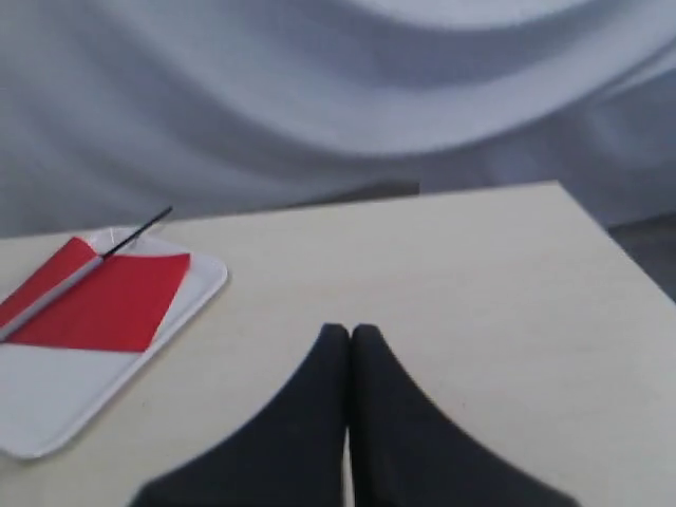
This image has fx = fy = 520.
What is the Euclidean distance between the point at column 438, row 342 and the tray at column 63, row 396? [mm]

About 328 mm apart.

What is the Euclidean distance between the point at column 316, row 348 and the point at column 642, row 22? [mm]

About 1065 mm apart.

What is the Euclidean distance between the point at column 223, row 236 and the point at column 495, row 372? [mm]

About 328 mm apart.

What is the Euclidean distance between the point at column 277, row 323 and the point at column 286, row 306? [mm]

About 23 mm apart.

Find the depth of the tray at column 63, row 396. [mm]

Roughly 441 mm.

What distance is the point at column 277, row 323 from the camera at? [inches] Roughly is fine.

Estimated at 20 in.

